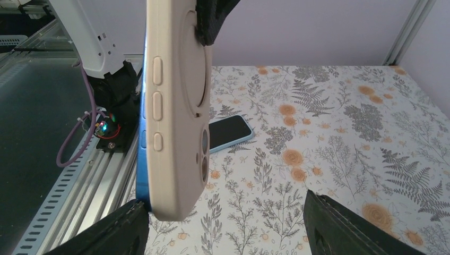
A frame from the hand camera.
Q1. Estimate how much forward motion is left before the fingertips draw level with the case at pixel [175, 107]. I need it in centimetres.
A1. 1.4

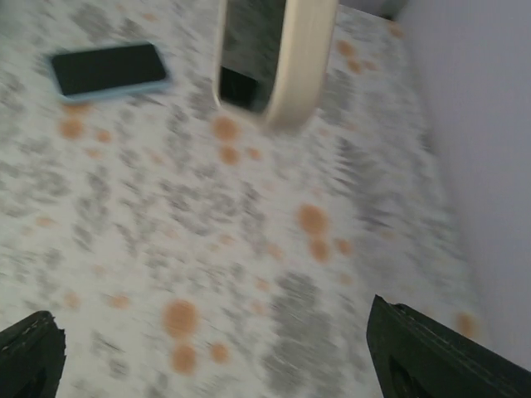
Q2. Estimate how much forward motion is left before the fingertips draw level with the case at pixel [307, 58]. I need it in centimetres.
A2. 1.5

